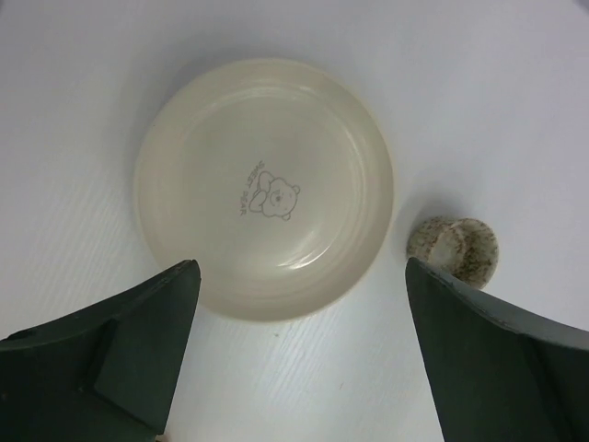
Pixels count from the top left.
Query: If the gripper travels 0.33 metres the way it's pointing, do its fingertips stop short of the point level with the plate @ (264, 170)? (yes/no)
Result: no
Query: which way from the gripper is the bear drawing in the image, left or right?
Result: left
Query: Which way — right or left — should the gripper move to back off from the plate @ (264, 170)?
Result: right
